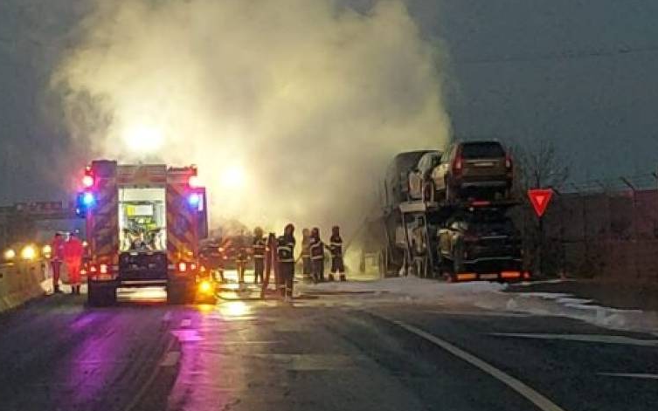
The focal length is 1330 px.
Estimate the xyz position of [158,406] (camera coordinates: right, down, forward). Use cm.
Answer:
(-158, 187, 1240)

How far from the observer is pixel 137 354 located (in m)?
17.6

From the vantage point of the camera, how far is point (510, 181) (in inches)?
1437

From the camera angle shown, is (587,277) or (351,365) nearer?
(351,365)

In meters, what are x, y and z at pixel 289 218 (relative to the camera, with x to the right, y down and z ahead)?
(-1.47, 0.49, 50.05)

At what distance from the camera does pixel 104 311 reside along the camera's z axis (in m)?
28.2

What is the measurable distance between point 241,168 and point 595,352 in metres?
35.2

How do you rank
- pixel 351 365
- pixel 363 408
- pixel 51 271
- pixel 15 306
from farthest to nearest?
pixel 51 271, pixel 15 306, pixel 351 365, pixel 363 408

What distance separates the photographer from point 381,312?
83.5 ft

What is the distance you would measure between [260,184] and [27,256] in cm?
1150

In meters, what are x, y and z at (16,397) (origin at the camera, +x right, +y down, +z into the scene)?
(-3.15, 1.93, 13.45)

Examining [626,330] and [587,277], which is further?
[587,277]

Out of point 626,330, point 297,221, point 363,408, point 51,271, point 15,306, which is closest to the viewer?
point 363,408

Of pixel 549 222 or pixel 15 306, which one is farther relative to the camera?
pixel 549 222

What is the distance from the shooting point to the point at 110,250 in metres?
30.8

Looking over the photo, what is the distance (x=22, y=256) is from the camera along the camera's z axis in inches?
2402

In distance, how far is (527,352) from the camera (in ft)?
54.4

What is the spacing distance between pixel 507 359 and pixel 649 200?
29.8 m

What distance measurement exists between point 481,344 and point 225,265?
101 ft

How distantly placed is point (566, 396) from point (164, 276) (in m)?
19.5

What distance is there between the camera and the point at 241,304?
29.9 m

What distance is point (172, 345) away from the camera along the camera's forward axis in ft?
61.5

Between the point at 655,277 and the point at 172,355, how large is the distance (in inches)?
777
